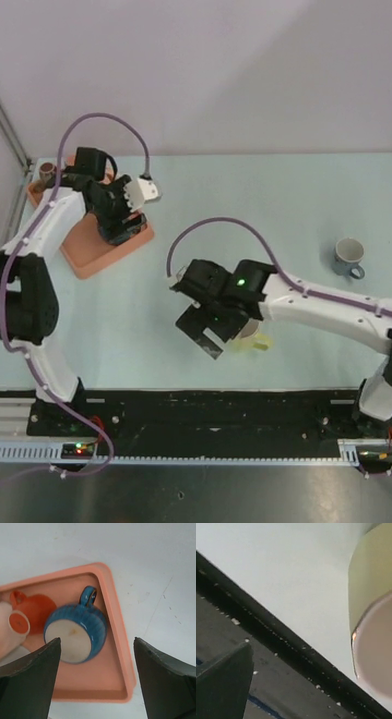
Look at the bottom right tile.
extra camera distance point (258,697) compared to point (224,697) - 20.9 centimetres.
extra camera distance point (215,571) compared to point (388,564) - 11.6 centimetres.
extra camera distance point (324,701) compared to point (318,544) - 9.3 centimetres.
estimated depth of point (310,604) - 26.7 centimetres.
